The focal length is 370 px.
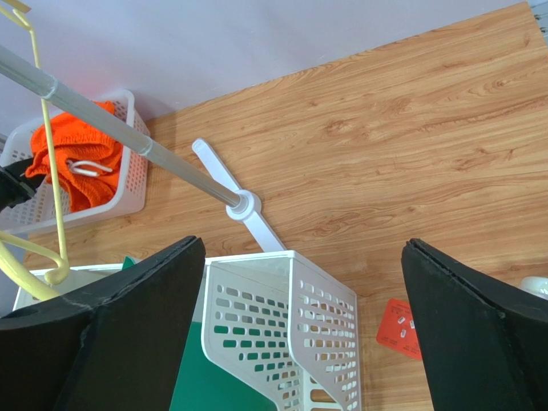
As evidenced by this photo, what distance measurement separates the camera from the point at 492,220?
0.506 meters

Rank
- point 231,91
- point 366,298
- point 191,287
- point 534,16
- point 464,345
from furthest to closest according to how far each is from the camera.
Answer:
point 231,91 > point 534,16 > point 366,298 > point 191,287 > point 464,345

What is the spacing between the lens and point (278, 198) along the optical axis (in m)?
0.657

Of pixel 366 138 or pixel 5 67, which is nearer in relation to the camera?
pixel 5 67

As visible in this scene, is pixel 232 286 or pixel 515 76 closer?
pixel 232 286

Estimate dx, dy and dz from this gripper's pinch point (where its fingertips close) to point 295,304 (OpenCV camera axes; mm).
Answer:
(8, 66, 156)

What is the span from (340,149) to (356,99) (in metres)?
0.106

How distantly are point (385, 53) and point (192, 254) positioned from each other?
0.660m

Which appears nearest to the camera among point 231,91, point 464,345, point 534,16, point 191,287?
point 464,345

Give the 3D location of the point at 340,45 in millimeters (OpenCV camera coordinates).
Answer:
(126, -300, 682)

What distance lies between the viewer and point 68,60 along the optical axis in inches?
27.64

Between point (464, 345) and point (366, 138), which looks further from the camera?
point (366, 138)

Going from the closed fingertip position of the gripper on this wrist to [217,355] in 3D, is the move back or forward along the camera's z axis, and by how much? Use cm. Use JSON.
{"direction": "forward", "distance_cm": 18.3}

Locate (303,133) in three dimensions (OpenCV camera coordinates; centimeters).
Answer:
(5.7, -13.4, 68.4)

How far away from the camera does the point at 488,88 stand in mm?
574

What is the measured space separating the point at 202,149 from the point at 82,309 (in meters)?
0.681

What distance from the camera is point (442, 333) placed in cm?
10.2

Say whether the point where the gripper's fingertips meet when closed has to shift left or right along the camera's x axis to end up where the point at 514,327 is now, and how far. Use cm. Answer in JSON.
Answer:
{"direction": "right", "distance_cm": 3.5}

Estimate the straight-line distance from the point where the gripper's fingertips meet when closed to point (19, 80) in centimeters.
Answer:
31.1

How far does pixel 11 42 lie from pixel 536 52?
888 millimetres

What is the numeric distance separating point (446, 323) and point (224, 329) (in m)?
0.285

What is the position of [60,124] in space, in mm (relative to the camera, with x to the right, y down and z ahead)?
(-414, -158, 743)

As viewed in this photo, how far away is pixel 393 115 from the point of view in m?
0.626

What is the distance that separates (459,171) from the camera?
21.55 inches

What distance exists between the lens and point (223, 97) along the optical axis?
2.614 ft

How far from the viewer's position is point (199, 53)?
0.693 m

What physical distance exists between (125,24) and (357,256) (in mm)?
544
